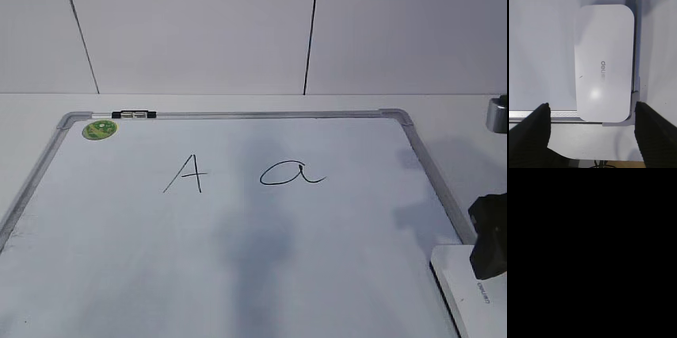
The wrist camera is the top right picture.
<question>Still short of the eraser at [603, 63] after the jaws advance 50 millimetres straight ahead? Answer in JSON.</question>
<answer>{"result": true}</answer>
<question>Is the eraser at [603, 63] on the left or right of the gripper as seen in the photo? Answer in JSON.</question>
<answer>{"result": "right"}</answer>
